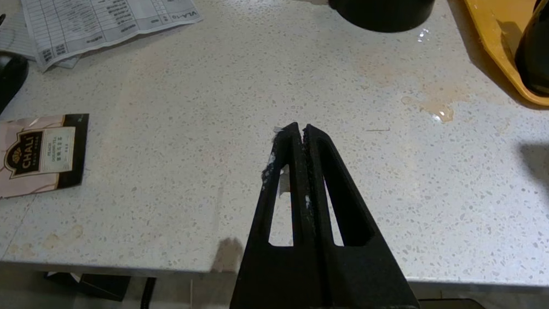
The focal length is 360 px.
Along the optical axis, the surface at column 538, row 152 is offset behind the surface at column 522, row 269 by 6.0 cm.
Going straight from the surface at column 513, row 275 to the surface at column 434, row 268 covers 6.5 cm.
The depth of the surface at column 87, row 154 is 35.8 cm.
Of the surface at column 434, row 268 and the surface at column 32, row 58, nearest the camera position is the surface at column 434, row 268.
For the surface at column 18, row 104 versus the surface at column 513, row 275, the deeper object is the surface at column 18, row 104.
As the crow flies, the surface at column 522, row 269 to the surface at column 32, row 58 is 55.6 cm.
